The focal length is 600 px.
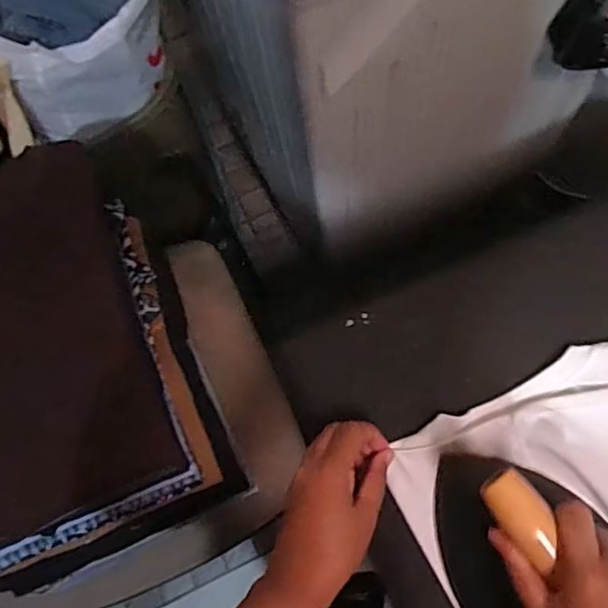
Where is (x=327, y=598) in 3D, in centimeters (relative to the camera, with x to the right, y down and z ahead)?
(1.7, 20.1, 40.9)

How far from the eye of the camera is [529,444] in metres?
0.46

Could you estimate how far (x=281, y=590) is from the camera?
0.41m

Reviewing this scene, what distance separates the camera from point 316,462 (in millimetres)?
452

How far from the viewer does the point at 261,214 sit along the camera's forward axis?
1.42 metres

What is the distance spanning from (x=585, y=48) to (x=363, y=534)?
0.60 metres

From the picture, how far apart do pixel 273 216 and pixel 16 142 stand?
0.69 m

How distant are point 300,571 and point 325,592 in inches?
0.87

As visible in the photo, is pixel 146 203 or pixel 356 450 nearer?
pixel 356 450

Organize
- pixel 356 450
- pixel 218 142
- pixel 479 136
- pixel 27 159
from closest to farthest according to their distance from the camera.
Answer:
pixel 356 450
pixel 27 159
pixel 479 136
pixel 218 142

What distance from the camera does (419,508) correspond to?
1.544 ft

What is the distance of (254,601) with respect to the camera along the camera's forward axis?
41.3 cm

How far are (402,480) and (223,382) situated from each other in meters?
0.51

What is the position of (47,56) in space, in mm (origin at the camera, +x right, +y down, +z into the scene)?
(-291, -284, 719)

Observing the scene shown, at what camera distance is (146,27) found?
77.9 centimetres

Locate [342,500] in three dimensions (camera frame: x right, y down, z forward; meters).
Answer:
(0.029, 0.143, 0.433)

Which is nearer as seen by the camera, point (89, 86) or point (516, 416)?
point (516, 416)

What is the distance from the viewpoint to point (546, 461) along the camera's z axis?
0.46m

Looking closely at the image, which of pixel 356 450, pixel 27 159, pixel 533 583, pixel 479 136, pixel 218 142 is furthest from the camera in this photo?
pixel 218 142

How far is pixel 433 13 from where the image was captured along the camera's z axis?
0.57m

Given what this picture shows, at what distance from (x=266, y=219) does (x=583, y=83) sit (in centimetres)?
74.2

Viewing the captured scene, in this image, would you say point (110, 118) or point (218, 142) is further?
point (218, 142)

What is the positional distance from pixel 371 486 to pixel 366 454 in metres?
0.03
